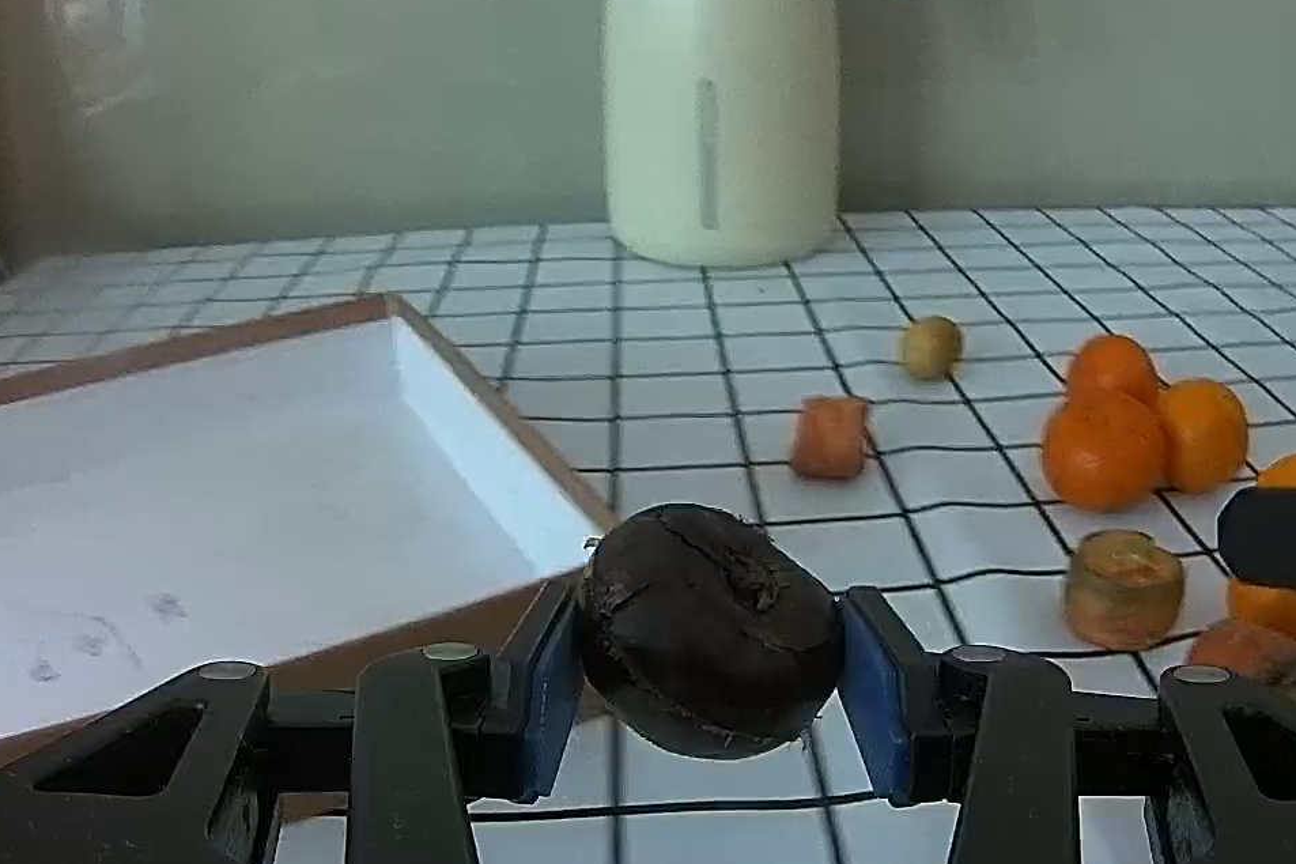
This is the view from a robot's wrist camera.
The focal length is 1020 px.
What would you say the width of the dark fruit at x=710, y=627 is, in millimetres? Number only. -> 38
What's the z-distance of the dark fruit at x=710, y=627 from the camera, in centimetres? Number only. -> 12.7
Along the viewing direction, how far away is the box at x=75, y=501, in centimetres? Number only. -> 31.7
